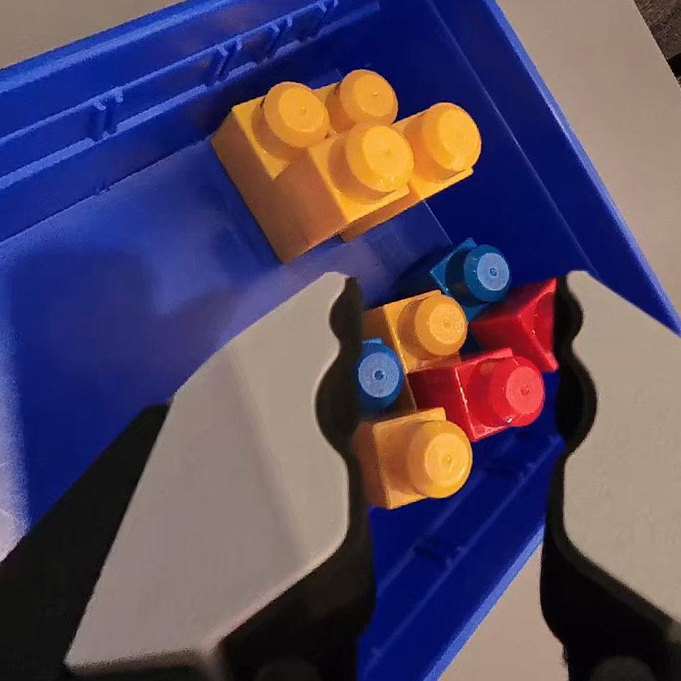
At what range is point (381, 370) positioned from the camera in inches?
10.32

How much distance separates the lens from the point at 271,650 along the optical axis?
0.070 m

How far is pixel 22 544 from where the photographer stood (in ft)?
0.270

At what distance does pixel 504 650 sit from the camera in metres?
0.340

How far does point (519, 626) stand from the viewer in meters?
0.345

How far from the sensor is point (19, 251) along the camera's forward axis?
0.909 feet

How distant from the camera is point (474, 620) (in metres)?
0.219
